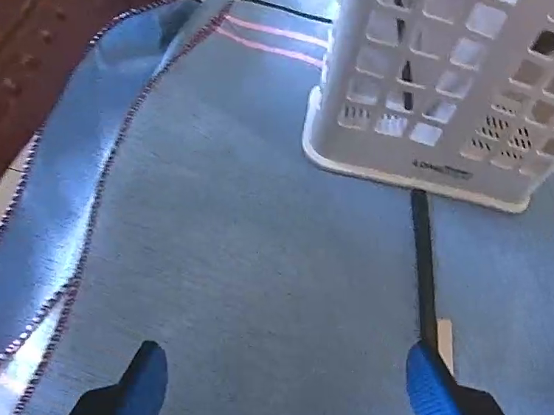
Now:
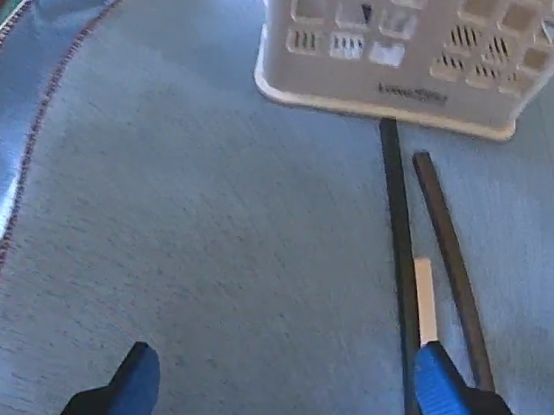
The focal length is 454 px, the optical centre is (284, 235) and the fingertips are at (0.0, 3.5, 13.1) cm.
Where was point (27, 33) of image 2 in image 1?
[90, 76]
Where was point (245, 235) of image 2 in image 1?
[291, 289]
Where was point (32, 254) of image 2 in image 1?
[101, 295]
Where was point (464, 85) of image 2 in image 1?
[489, 165]
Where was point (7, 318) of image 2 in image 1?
[77, 351]
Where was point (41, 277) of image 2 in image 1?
[111, 316]
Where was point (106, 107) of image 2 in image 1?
[169, 160]
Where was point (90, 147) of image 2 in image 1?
[155, 198]
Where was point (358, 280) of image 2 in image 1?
[388, 333]
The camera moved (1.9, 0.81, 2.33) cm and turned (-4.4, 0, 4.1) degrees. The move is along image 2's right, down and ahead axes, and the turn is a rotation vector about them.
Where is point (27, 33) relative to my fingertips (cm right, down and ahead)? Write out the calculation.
Match in image 1: (90, 76)
Lens distortion: too large to triangulate
Estimated depth ≈ 18.2 cm
Right of the camera ≈ -12.7 cm
Down from the camera ≈ -10.0 cm
Offset = (right, down, depth) - fingertips = (-12.7, -10.0, 18.2) - (0.0, 3.5, 13.1) = (-12.7, -13.5, 5.1) cm
Is that point where the fingertips would close? no
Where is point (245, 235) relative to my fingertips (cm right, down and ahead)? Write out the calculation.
Match in image 1: (291, 289)
Lens distortion: small
Corrected for the turn = (291, 289) rotated by (4.4, 0, -4.1) degrees = (294, 253)
Disparity in x = 294 - 245 = 49 px
Pixels from centre = 294 - 284 = 10 px
Depth = (focal length × move right - pixels from centre × move ahead) / disparity = (454 × 1.9 - 10 × 2.33) / 49 = (862.6 - 23.3) / 49 = 839.3 / 49 = 17.1 cm
Right of the camera = (x - centre x) × depth / focal length = (245 - 284) × 17.1 / 454 = -1.5 cm
Down from the camera = (y - centre y) × depth / focal length = (235 - 235) × 17.1 / 454 = 0.0 cm
Offset = (right, down, depth) - fingertips = (-1.5, 0.0, 17.1) - (0.0, 3.5, 13.1) = (-1.5, -3.5, 4.0) cm
Is that point where the fingertips would close? no
